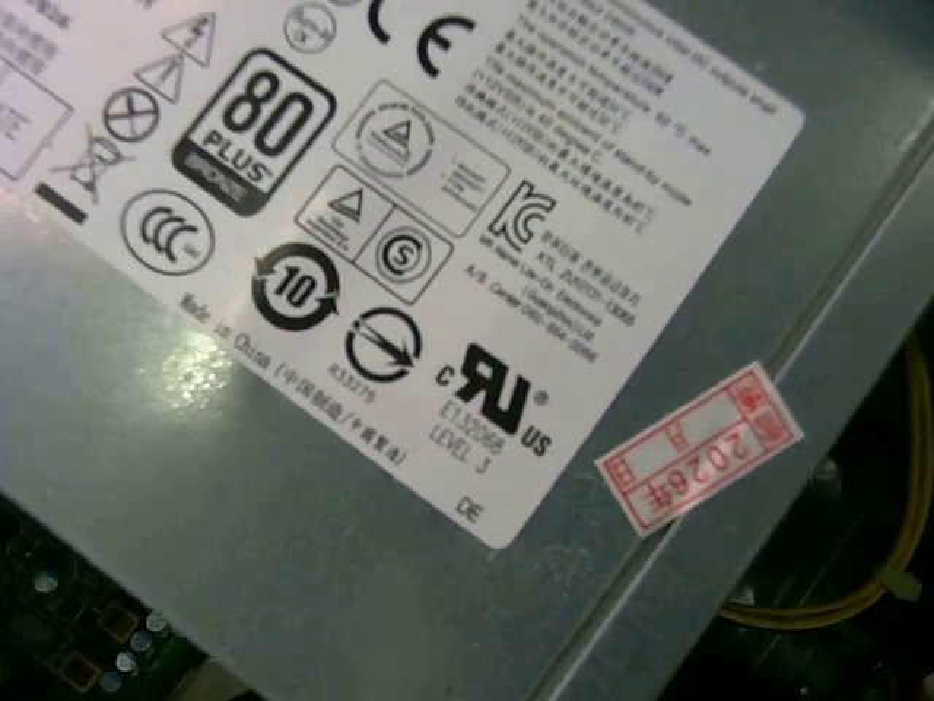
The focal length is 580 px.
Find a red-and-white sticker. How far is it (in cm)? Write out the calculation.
Position in the image: (663, 473)
Endpoints: (619, 500), (781, 399)
Span in pixels = √((781 − 619)² + (500 − 399)²) = 191 px
True span ≈ 1.5 cm
Depth = focal length × true span / span in pixels = 580 × 1.5 / 191 = 4.6 cm
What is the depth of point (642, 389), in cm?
4.5
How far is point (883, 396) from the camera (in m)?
0.175
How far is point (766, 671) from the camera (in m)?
0.186
